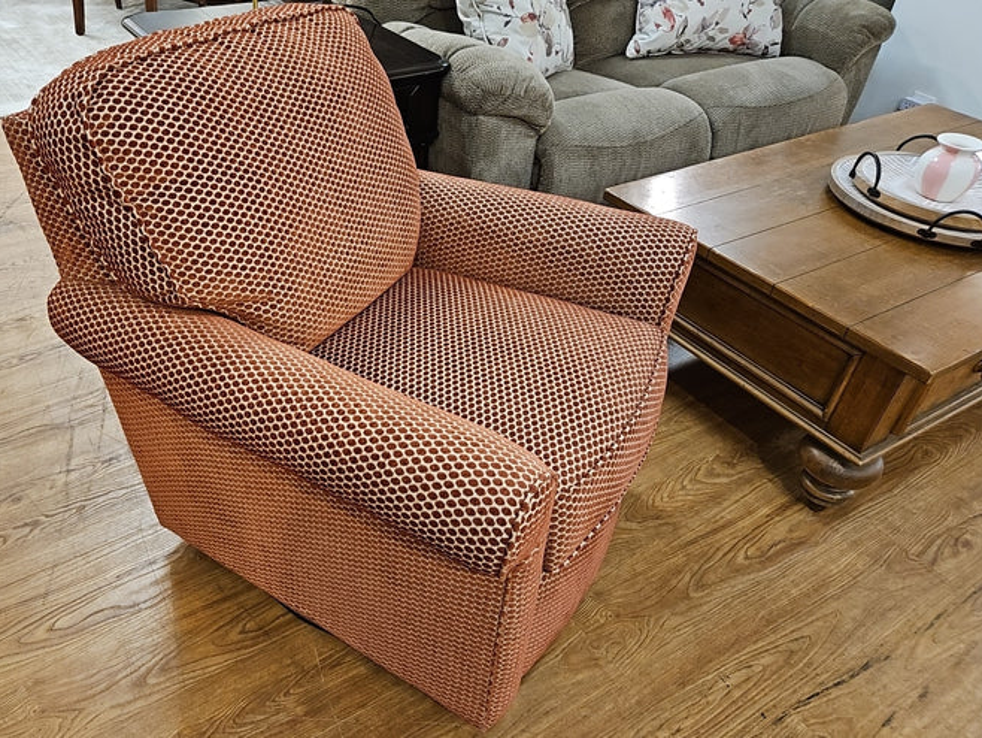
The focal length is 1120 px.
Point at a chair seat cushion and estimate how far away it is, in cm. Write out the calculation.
Location: (520, 380)
Endpoints: (373, 302), (645, 445)
Size in pixels = sqrt((645 - 373)^2 + (445 - 302)^2) = 307 px
Actual size ≈ 45.7 cm
Distance from the camera = focal length * actual size / size in pixels = 1120 * 45.7 / 307 = 166.7 cm
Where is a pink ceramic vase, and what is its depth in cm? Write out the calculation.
Location: (948, 168)
Endpoints: (923, 194), (976, 139)
Size in pixels = sqrt((976 - 923)^2 + (194 - 139)^2) = 76 px
Actual size ≈ 14.5 cm
Distance from the camera = focal length * actual size / size in pixels = 1120 * 14.5 / 76 = 213.7 cm
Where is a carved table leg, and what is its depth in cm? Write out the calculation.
Location: (833, 474)
Endpoints: (803, 468), (876, 480)
Size in pixels = sqrt((876 - 803)^2 + (480 - 468)^2) = 74 px
Actual size ≈ 13.3 cm
Distance from the camera = focal length * actual size / size in pixels = 1120 * 13.3 / 74 = 201.3 cm
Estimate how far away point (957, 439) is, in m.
2.254
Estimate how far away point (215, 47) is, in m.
1.583
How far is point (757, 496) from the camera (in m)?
2.093
